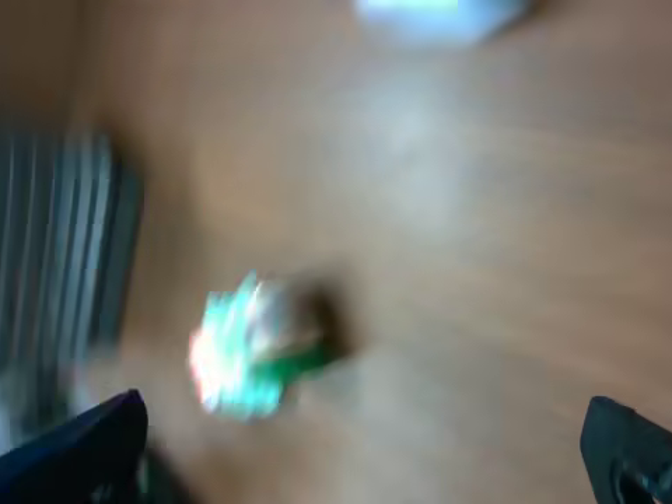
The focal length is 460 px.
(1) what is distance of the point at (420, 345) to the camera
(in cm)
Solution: 37 cm
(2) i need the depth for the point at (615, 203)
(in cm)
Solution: 27 cm
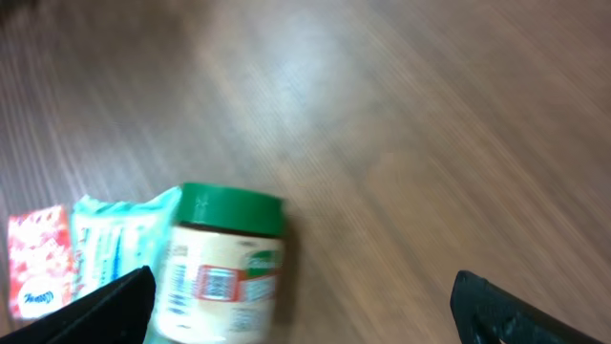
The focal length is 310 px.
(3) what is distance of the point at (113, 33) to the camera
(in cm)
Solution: 28 cm
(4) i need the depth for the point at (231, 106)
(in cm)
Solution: 25 cm
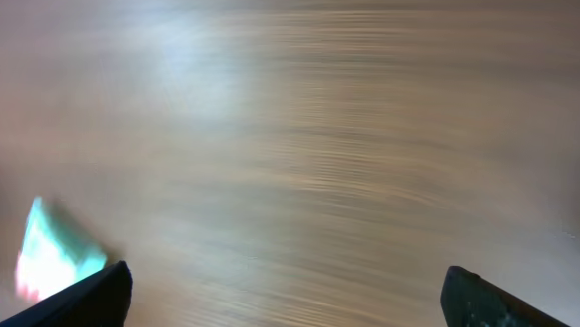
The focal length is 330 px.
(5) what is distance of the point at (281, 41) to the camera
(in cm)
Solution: 27 cm
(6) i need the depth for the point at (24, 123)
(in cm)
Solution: 39 cm
